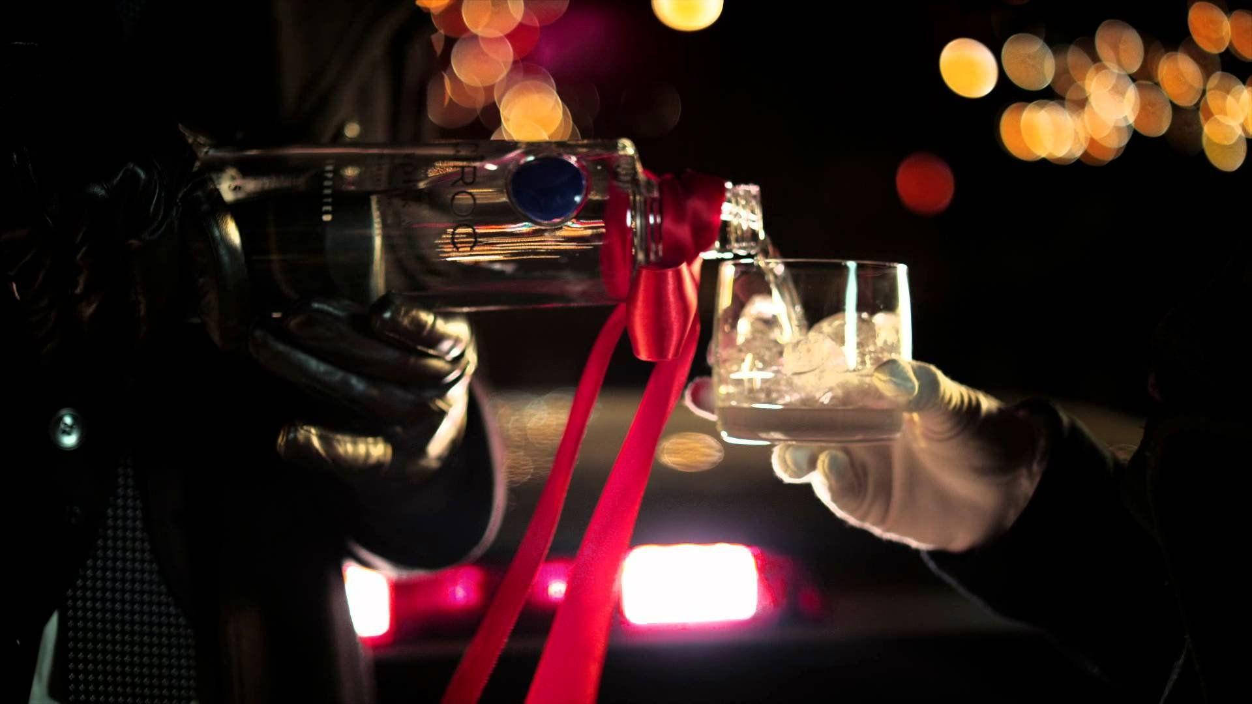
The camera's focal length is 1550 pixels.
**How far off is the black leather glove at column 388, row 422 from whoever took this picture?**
approximately 25.6 inches

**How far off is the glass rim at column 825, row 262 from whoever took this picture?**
approximately 25.5 inches

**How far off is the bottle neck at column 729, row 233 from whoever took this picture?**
approximately 26.4 inches

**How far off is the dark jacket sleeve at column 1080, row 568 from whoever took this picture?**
approximately 27.9 inches

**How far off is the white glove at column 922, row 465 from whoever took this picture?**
approximately 29.8 inches

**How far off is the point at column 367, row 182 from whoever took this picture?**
approximately 25.7 inches

